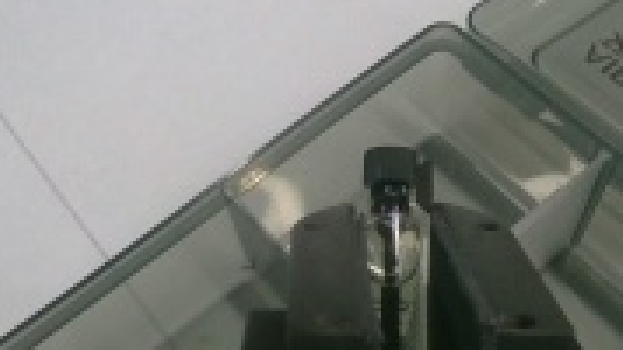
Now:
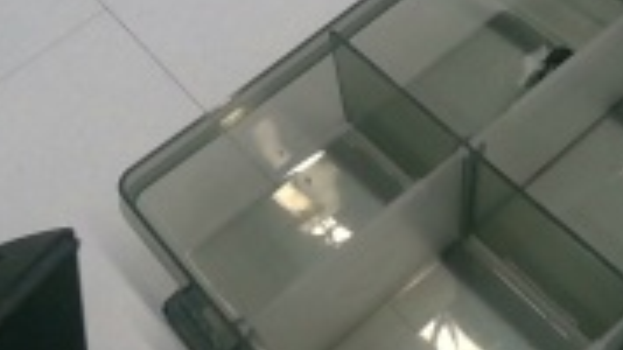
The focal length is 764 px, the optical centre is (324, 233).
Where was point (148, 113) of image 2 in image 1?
[31, 240]
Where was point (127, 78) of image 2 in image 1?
[11, 195]
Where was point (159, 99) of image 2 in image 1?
[44, 223]
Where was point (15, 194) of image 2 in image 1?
out of view
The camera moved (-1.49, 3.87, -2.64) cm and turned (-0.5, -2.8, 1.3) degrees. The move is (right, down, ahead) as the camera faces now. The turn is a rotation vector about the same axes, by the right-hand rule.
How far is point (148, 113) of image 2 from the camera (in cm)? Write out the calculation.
Match in image 1: (31, 240)
Lens distortion: small
With the camera's turn undone = (31, 240) rotated by (0.5, 2.8, -1.3) degrees = (73, 239)
Shift in y = 239 - 113 = 126 px
Pixels from centre = 239 - 233 = 6 px
Depth = (focal length · move down - pixels from centre · move ahead) / shift = (764 · 3.87 - 6 · (-2.64)) / 126 = (2956.68 - (-15.84)) / 126 = 2972.52 / 126 = 23.6 cm
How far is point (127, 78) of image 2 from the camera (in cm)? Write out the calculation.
Match in image 1: (11, 195)
Lens distortion: small
With the camera's turn undone = (11, 195) rotated by (0.5, 2.8, -1.3) degrees = (53, 196)
Shift in y = 196 - 78 = 118 px
Pixels from centre = 196 - 233 = -37 px
Depth = (focal length · move down - pixels from centre · move ahead) / shift = (764 · 3.87 - (-37) · (-2.64)) / 118 = (2956.68 - 97.68) / 118 = 2859 / 118 = 24.2 cm
